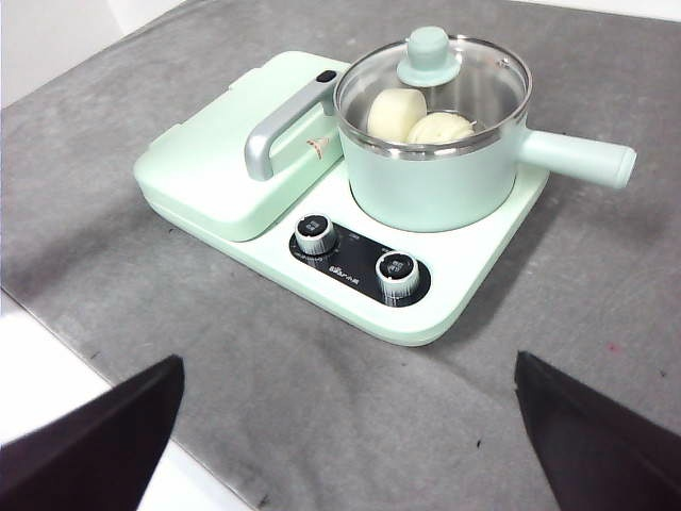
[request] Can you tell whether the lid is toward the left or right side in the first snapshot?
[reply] right
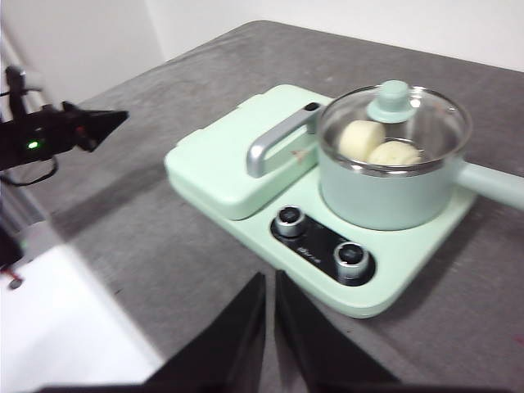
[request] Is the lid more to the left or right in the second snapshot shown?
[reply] right
